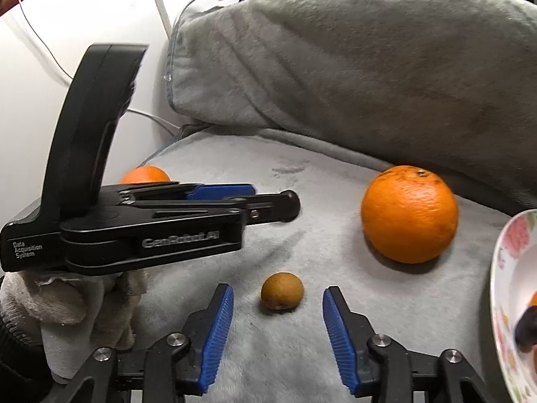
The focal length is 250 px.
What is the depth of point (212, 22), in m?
0.24
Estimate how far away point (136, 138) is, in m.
0.36
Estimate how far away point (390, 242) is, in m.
0.15
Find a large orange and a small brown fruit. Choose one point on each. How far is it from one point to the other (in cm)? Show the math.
Large orange: at (410, 214), depth: about 13.4 cm
Small brown fruit: at (282, 291), depth: about 15.3 cm
Offset across the image: about 8.9 cm
Depth offset = 15.3 - 13.4 = 1.9 cm
Distance = sqrt(offset across the image^2 + depth offset^2) = sqrt(8.9^2 + 1.9^2) = 9.1 cm
